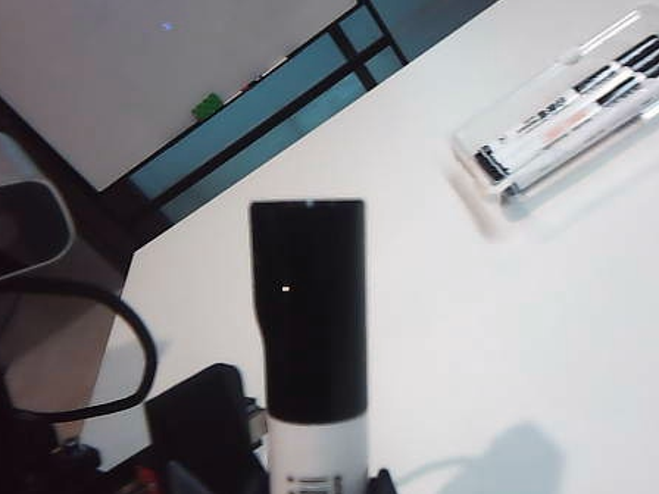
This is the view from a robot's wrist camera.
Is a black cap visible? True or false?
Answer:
True
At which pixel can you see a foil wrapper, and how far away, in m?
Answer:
Not in frame
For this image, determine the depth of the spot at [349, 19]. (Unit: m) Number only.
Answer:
2.63
